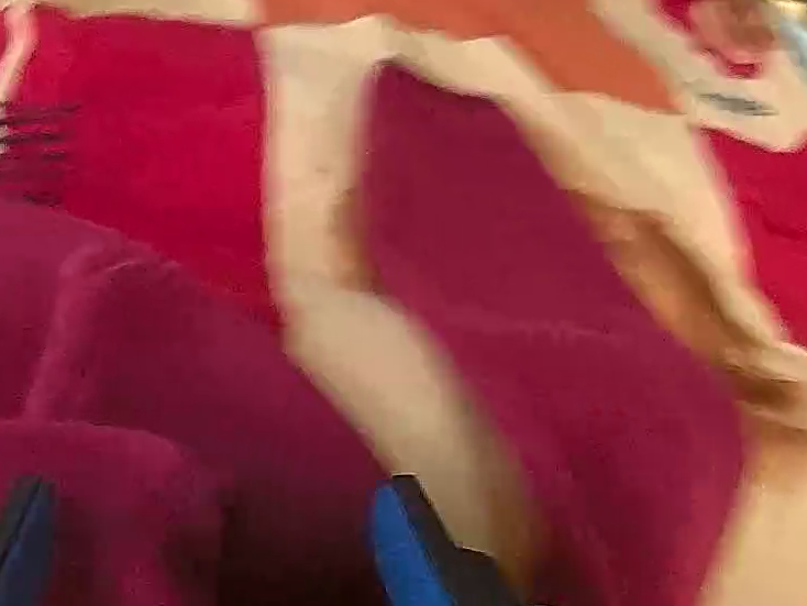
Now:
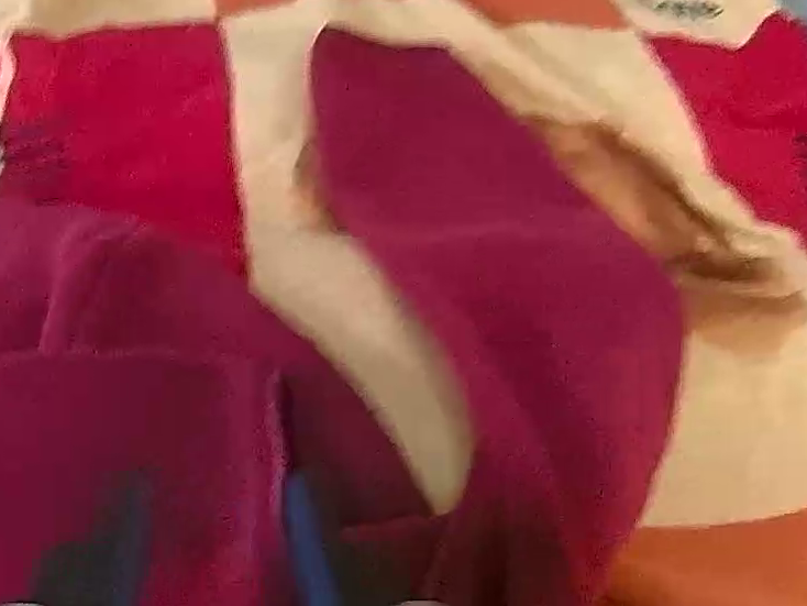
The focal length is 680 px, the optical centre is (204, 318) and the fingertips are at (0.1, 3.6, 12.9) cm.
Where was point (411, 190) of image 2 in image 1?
[457, 258]
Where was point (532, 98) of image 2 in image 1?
[581, 174]
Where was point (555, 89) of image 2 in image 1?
[604, 168]
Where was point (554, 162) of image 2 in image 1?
[601, 248]
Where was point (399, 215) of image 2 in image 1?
[444, 284]
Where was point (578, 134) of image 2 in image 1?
[624, 221]
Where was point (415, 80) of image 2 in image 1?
[468, 134]
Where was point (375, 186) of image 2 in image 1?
[420, 247]
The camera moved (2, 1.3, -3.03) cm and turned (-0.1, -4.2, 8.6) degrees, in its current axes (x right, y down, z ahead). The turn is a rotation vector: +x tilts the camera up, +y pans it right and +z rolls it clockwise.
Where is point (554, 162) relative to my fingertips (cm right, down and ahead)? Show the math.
In image 1: (601, 248)
Lens distortion: too large to triangulate
Depth: about 24.5 cm
Right of the camera: about 14.3 cm
Down from the camera: about -6.4 cm
Offset = (right, down, depth) - fingertips = (14.3, -6.4, 24.5) - (0.1, 3.6, 12.9) = (14.2, -10.0, 11.6) cm
Between the fingers? no
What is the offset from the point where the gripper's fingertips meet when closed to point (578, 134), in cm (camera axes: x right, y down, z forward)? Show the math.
In image 1: (624, 221)
Lens distortion: too large to triangulate
Depth: about 26.5 cm
Right of the camera: about 16.9 cm
Down from the camera: about -8.3 cm
Offset = (right, down, depth) - fingertips = (16.9, -8.3, 26.5) - (0.1, 3.6, 12.9) = (16.8, -11.9, 13.6) cm
Between the fingers? no
